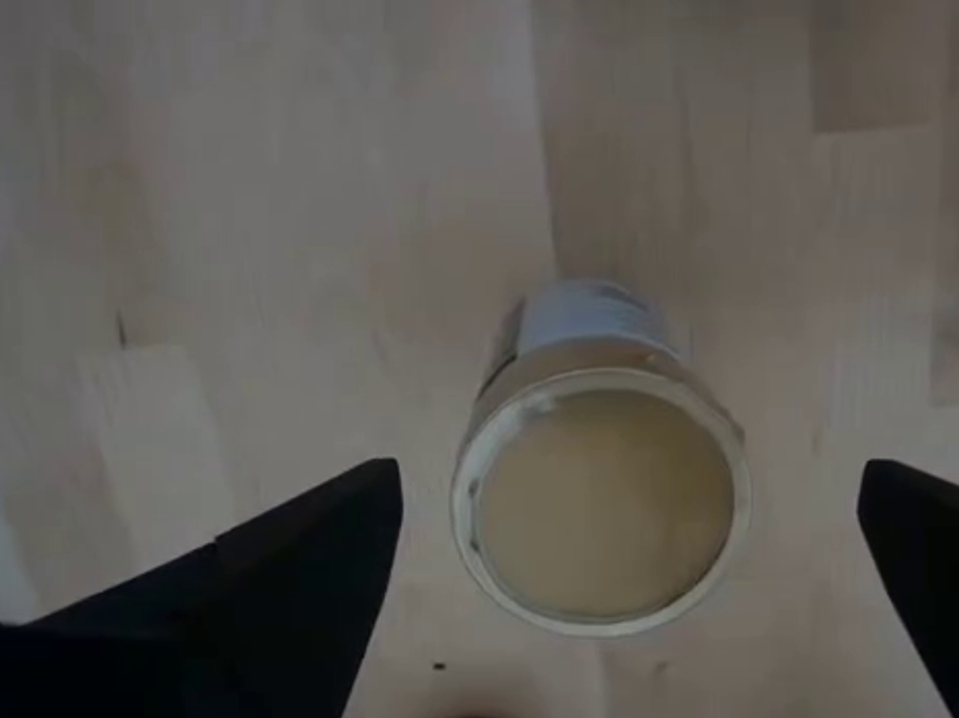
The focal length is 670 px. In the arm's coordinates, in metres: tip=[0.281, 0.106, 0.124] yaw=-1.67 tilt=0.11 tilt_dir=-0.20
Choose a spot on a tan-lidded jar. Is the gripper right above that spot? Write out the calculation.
Tan-lidded jar: at (601, 494)
Where the gripper would land: (625, 454)
Error right in the picture ≈ -0.004 m
Error up in the picture ≈ -0.008 m
Picture right, in the arm's axes = (cos(yaw), sin(yaw)) = (cos(-1.67), sin(-1.67)) = (-0.099, -0.995)
Picture up, in the arm's axes = (-sin(yaw), cos(yaw)) = (0.995, -0.099)
Move = error right × picture right + error up × picture up = -0.004 × (-0.099, -0.995) + (-0.008) × (0.995, -0.099) = (-0.008, 0.005) m
Target = tip + move = (0.281, 0.106) + (-0.008, 0.005) = (0.273, 0.111) m
Length of the move = √((-0.008)² + 0.005²) = 0.009 m
Lined up (within 0.02 m)? 0.009 < 0.02, so yes
